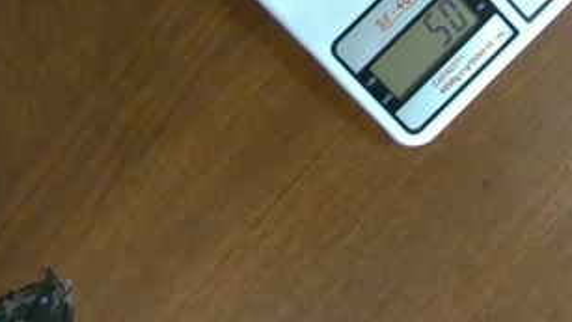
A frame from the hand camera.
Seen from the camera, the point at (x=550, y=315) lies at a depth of 11.2 inches.
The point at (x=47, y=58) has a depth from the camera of 11.8 inches.
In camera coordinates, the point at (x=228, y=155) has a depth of 11.6 inches.
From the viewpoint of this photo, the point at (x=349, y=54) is 10.4 inches away.
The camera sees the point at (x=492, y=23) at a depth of 10.3 inches.
